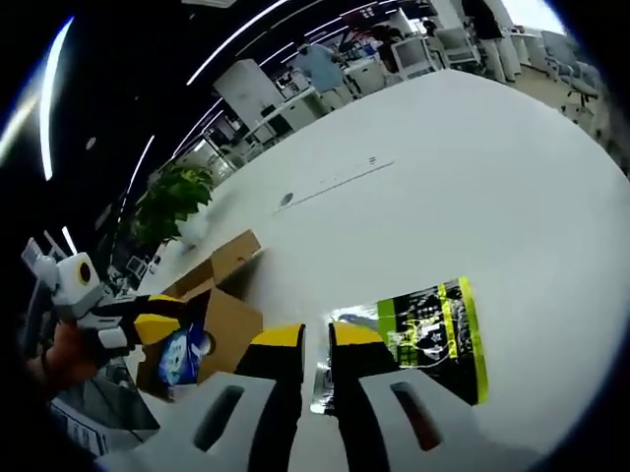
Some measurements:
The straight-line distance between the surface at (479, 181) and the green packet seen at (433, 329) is 0.199 m.
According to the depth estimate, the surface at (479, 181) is 0.205 m from the camera.
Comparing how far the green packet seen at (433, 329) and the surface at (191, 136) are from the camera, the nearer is the green packet seen at (433, 329).
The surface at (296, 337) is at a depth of 0.089 m.
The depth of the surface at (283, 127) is 4.014 m.
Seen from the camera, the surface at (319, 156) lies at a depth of 0.526 m.
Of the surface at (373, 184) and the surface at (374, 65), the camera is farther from the surface at (374, 65).
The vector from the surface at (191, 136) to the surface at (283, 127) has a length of 2.974 m.
